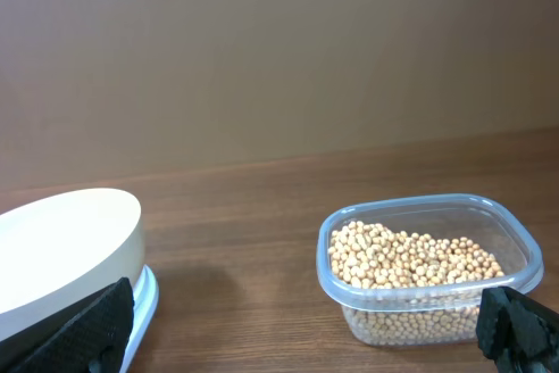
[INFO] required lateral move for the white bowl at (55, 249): Left.
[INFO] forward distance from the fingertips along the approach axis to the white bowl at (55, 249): 225 mm.
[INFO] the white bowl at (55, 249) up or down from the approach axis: Down.
